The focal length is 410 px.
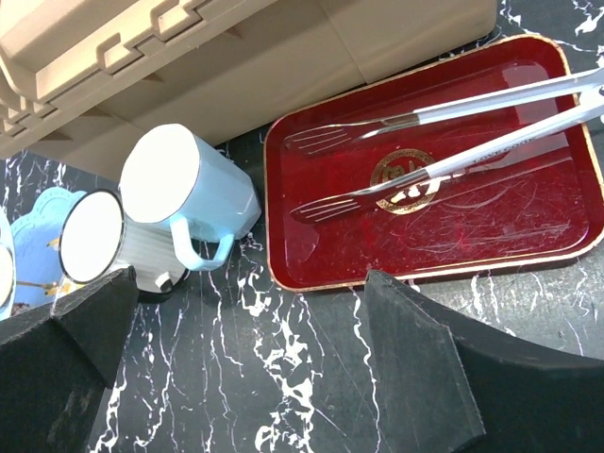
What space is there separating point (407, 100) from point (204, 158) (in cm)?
17.7

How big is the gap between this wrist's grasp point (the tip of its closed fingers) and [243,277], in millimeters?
243

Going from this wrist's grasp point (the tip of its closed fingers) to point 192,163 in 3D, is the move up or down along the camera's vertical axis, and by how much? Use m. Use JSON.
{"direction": "up", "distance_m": 0.065}

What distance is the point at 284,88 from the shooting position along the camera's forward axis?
1.138 ft

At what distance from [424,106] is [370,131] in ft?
0.156

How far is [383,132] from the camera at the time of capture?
34.5 centimetres

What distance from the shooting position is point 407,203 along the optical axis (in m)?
0.333

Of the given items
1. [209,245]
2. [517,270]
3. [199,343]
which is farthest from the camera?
[209,245]

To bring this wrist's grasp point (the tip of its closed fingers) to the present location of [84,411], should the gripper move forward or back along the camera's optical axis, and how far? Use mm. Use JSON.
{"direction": "back", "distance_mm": 44}

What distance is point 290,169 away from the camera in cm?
38.8

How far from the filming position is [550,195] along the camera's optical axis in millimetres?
292

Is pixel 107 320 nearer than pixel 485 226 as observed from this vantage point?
Yes

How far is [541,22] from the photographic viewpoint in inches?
12.86

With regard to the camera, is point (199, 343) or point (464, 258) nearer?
point (464, 258)

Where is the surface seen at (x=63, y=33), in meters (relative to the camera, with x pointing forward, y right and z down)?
(0.254, -0.155, -0.126)

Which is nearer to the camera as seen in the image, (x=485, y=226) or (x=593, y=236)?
(x=593, y=236)

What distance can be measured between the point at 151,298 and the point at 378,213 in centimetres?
24.6

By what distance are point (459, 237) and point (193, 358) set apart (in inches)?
10.29

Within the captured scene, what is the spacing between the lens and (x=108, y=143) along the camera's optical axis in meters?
0.379

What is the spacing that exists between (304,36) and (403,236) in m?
0.167

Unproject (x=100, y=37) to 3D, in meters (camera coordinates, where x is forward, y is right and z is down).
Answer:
(0.255, -0.131, -0.123)

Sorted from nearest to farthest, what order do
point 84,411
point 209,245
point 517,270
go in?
point 84,411 < point 517,270 < point 209,245

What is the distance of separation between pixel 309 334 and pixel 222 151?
0.214 m

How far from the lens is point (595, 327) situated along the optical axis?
0.265 m

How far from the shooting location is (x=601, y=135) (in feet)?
0.953

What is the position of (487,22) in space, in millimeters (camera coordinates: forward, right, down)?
(317, 138, -153)

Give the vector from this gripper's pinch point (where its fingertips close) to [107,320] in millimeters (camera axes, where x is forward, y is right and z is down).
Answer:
(-29, -39, 9)
